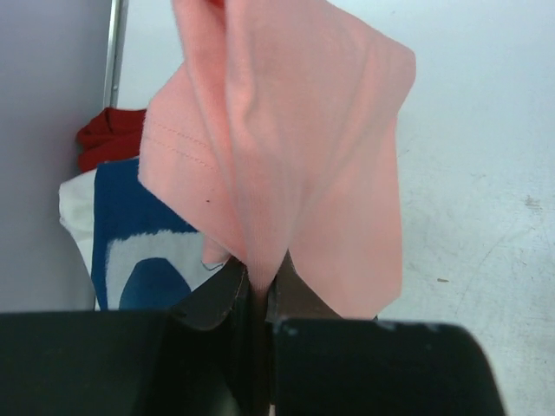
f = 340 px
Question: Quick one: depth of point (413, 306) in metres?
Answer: ~0.38 meters

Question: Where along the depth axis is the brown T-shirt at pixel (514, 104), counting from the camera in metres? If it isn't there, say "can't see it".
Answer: can't see it

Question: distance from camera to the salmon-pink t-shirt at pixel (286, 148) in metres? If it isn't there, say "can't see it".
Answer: ~0.13 meters

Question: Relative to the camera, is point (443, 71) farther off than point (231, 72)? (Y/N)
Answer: Y

